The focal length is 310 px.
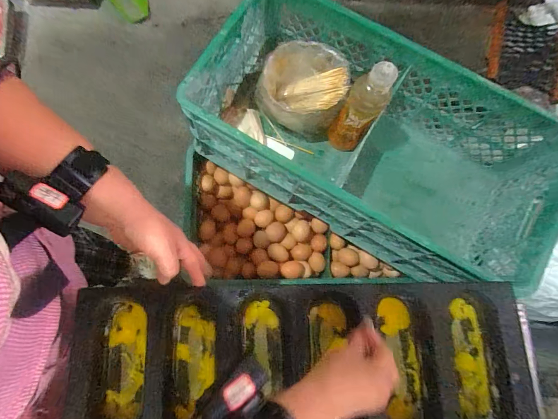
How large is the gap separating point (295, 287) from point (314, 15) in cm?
53.2

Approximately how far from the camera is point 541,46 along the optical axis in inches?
46.25

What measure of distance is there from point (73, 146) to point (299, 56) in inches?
20.45

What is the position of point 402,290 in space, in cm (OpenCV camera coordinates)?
(16.9, 11.3, 44.2)

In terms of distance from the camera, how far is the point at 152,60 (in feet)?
4.568

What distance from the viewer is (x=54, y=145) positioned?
29.5cm

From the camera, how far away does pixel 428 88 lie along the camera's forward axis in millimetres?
654

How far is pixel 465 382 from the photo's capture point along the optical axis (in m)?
0.446

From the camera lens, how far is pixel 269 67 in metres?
0.641

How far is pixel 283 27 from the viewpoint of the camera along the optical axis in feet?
2.233

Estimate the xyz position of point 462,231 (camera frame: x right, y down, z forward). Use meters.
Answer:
(0.390, 0.050, 0.703)

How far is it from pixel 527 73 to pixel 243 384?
1.381 meters

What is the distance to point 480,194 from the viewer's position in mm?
737

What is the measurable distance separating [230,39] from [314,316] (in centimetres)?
52.0

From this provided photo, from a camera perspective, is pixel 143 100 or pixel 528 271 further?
pixel 143 100

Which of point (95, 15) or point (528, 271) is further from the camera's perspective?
point (95, 15)

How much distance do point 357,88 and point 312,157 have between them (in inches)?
7.09

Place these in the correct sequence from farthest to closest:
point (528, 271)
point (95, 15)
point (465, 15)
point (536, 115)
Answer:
1. point (465, 15)
2. point (95, 15)
3. point (536, 115)
4. point (528, 271)

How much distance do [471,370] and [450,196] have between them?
0.392 metres

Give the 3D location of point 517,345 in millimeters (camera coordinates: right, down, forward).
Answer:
(319, 185, 441)

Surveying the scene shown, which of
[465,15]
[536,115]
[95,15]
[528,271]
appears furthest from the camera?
[465,15]

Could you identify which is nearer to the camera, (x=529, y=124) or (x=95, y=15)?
(x=529, y=124)

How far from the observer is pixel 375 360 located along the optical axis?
33.9cm
